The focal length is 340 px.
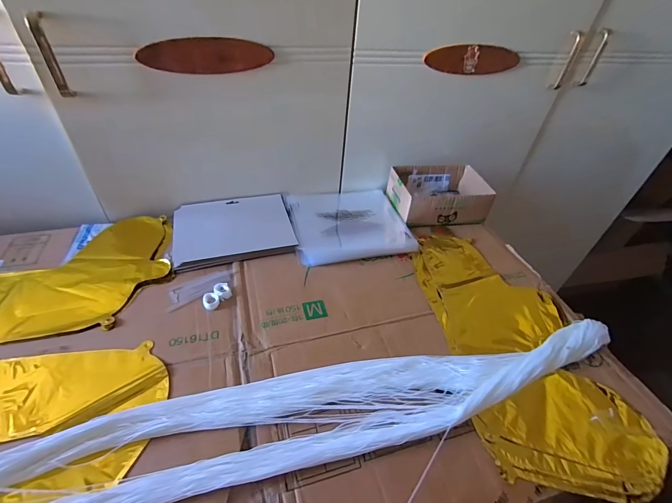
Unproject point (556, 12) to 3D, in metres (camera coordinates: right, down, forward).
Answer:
(0.413, -0.448, 0.636)

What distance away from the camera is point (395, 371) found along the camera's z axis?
0.437 m

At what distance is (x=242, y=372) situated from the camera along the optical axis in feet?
1.435

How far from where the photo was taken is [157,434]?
36.6 cm

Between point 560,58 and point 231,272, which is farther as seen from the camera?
point 560,58

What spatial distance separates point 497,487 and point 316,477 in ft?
0.651

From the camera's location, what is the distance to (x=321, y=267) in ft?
1.919

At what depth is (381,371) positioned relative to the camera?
43.5 centimetres

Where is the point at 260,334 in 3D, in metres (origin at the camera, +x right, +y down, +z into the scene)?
(-0.106, 0.117, 0.479)

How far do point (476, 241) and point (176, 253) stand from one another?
0.561 m

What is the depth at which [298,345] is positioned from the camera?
47.0 centimetres

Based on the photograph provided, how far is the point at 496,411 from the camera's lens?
0.427 meters

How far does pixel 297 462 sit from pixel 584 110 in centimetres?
122.3

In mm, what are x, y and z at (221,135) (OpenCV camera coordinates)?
(-225, -227, 666)

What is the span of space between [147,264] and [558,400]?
2.071 feet

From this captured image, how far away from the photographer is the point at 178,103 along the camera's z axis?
60.2 centimetres

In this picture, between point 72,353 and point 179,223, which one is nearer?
point 72,353

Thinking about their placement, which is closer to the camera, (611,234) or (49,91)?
(49,91)

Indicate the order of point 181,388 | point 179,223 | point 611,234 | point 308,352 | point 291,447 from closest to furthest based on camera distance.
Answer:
point 291,447 → point 181,388 → point 308,352 → point 179,223 → point 611,234

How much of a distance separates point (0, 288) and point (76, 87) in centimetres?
31.9

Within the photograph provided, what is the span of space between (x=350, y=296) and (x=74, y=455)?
37.4 centimetres

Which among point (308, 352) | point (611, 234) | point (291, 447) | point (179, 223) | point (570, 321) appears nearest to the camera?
point (291, 447)

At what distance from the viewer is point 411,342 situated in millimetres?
487
